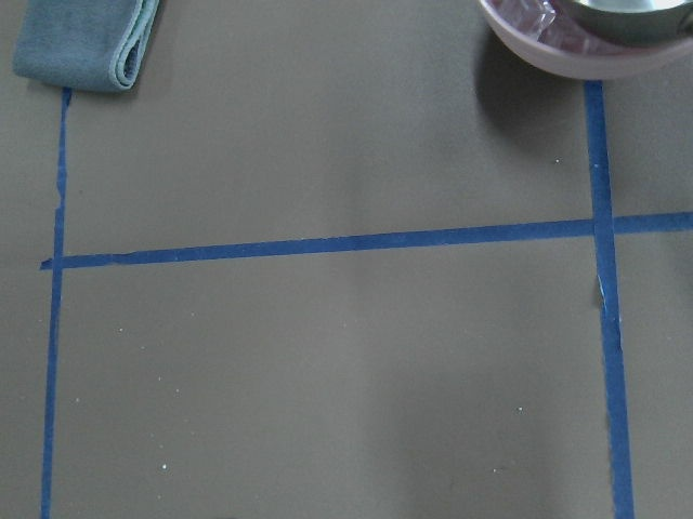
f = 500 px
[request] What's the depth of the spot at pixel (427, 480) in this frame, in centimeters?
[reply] The depth is 30.6 cm.
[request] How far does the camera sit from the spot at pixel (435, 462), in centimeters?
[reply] 30.6 cm, roughly.
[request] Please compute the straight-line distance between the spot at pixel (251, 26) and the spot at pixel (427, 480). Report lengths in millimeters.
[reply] About 340 mm apart.
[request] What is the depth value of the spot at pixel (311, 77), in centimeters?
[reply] Its depth is about 35.6 cm.
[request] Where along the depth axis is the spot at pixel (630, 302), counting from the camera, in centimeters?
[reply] Its depth is about 28.3 cm.
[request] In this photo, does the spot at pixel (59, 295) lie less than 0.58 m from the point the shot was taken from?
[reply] Yes.
